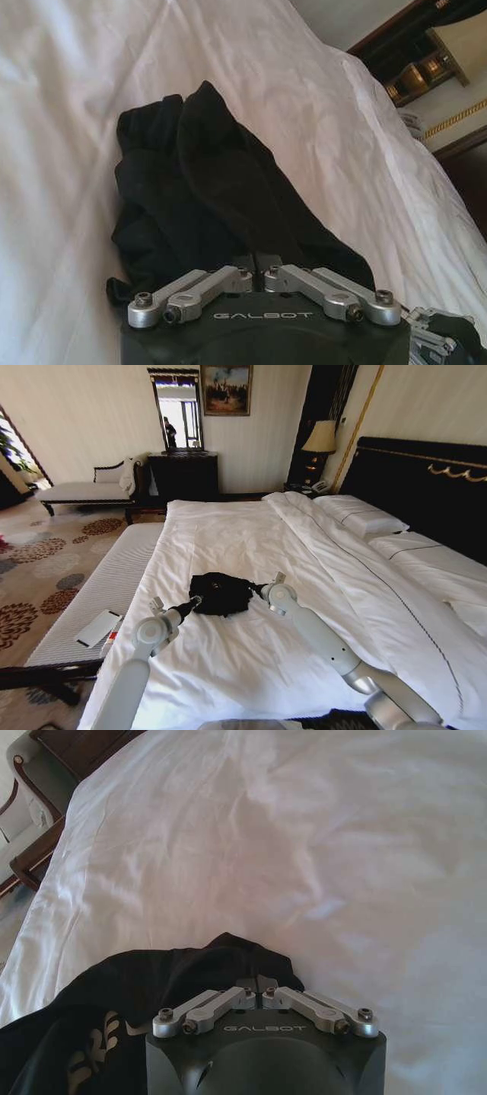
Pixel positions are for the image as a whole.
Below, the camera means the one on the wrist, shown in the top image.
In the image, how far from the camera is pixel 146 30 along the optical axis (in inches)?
16.53

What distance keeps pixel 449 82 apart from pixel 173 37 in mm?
2590

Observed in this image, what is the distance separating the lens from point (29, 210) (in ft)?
0.71

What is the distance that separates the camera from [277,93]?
27.52 inches

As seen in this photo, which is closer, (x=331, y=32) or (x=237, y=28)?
(x=237, y=28)

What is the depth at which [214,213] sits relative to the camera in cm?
26.3

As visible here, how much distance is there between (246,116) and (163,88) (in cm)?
18.1

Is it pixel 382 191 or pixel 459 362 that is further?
pixel 382 191

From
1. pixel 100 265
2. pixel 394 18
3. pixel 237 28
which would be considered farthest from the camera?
pixel 394 18

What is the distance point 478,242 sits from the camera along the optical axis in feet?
5.09

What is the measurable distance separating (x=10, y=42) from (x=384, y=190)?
89.0 cm

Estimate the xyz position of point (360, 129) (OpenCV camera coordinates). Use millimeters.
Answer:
(351, -158, 1090)

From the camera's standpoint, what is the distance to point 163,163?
10.78 inches

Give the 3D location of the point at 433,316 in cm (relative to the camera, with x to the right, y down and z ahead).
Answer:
(18.7, 13.2, 36.0)

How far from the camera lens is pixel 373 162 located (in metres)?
1.03

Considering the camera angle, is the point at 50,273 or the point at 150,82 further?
the point at 150,82

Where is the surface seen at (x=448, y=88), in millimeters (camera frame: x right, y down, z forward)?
(1399, -641, 2484)

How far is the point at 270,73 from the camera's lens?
72.6 cm

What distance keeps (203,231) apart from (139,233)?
4.5 centimetres

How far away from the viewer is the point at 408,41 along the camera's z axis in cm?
332.6

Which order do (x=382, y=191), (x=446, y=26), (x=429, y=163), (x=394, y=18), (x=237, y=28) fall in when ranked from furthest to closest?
(x=394, y=18), (x=446, y=26), (x=429, y=163), (x=382, y=191), (x=237, y=28)

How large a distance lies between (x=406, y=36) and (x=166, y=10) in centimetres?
342.4

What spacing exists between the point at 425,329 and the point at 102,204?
0.32 metres
